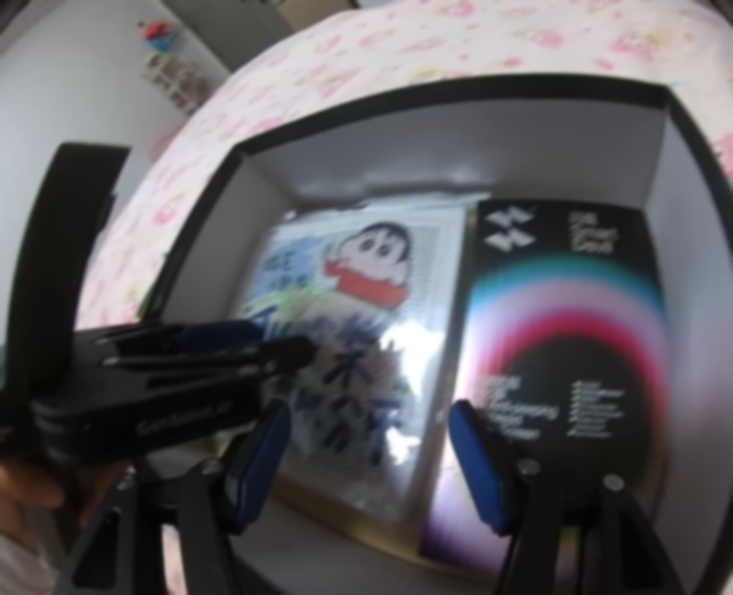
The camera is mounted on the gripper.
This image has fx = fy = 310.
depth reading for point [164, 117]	1813 millimeters
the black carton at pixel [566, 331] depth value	114 millimeters
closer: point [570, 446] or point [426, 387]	point [570, 446]
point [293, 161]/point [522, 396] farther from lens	point [293, 161]
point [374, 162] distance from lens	191 millimeters
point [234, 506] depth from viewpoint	60 millimeters
